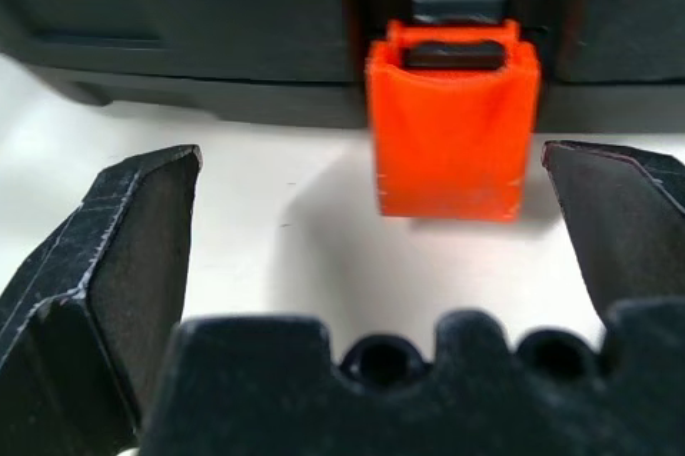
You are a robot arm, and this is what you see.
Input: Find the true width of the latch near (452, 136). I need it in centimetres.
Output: 2.9 centimetres
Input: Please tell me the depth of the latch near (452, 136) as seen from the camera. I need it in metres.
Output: 0.101 metres
